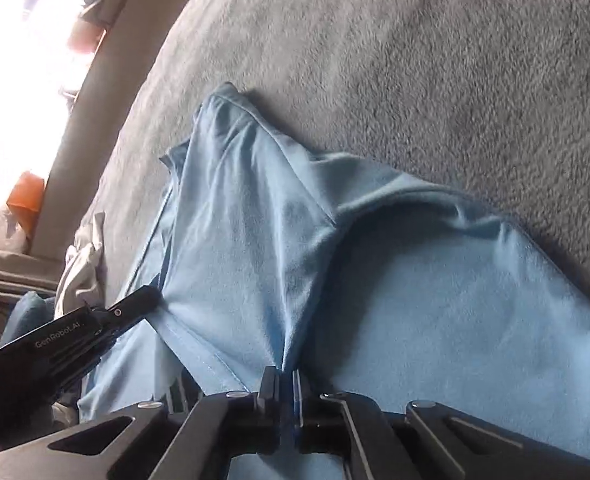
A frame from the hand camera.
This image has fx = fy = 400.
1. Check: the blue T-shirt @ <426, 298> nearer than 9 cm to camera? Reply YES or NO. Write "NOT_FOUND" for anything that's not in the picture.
NO
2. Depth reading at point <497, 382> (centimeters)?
9.3 cm
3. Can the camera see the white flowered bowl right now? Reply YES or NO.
NO
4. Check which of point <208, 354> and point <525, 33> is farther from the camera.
point <208, 354>
